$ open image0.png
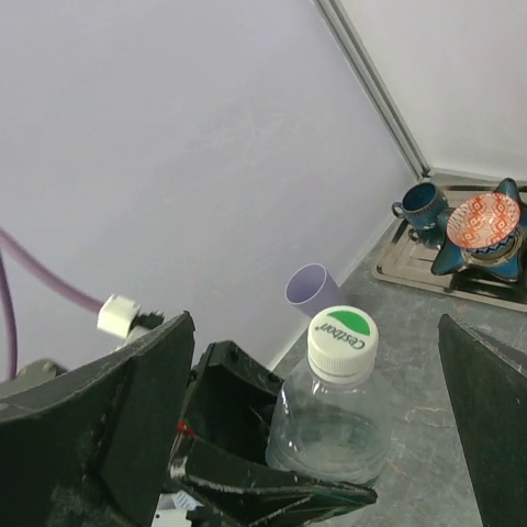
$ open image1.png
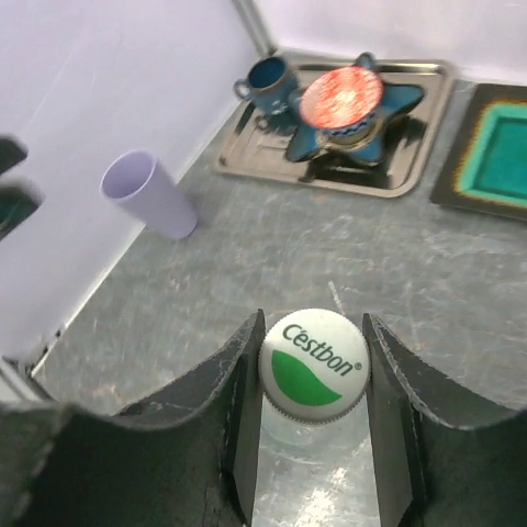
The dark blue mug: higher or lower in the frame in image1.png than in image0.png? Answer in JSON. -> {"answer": "higher"}
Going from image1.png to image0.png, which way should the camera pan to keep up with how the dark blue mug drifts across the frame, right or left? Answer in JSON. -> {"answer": "right"}
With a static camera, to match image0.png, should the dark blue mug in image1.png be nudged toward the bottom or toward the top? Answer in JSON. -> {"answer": "toward the bottom"}
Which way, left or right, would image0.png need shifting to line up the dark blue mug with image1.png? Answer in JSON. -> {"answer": "left"}
